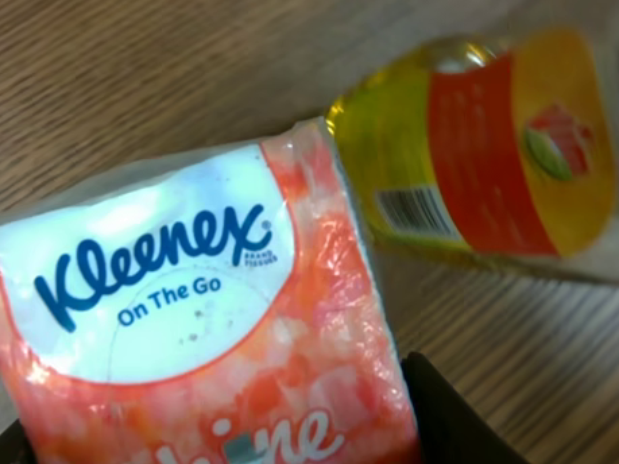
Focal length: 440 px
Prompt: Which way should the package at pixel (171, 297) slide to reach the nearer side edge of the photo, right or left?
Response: left

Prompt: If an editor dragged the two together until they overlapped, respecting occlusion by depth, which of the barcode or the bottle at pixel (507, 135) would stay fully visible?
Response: the bottle

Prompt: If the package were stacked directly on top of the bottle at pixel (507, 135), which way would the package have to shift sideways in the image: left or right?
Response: right

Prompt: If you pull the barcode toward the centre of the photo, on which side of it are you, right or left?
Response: left

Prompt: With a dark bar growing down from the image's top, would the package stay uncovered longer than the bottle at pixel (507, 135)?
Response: yes

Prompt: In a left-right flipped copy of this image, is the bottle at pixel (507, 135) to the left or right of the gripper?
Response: left

